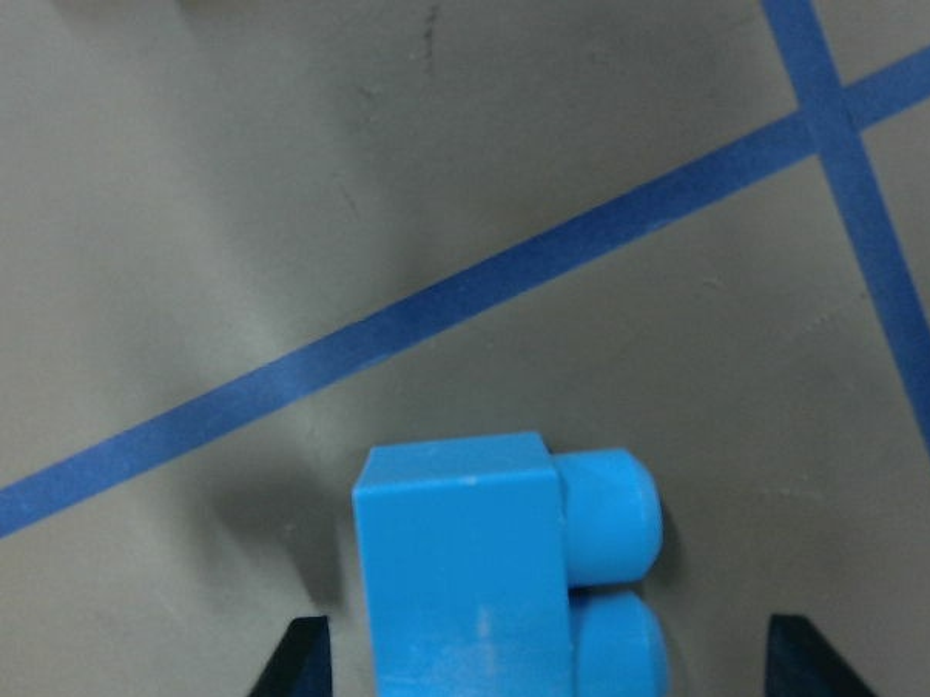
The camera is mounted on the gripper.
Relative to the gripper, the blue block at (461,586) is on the left.
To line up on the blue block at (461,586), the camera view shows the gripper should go up.
